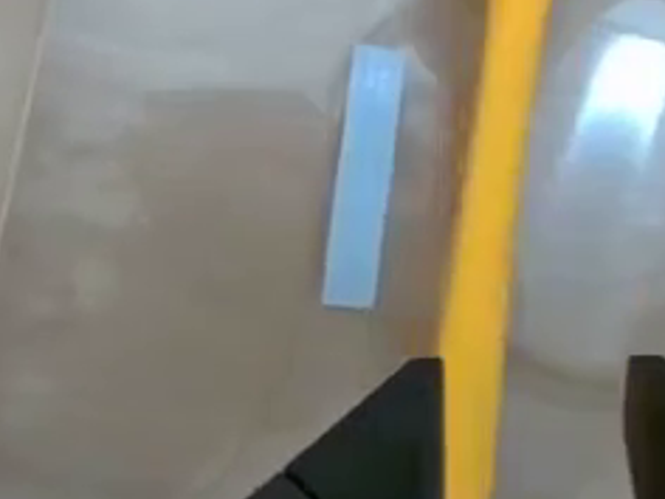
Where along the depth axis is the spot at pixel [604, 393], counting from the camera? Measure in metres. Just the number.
0.172
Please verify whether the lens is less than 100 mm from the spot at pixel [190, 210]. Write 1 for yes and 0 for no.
0
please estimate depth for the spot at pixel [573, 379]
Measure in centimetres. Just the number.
17.1
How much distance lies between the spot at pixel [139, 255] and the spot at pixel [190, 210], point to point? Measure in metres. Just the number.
0.011
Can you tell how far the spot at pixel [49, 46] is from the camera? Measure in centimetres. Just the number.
15.7
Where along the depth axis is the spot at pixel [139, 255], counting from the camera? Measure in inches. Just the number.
6.3
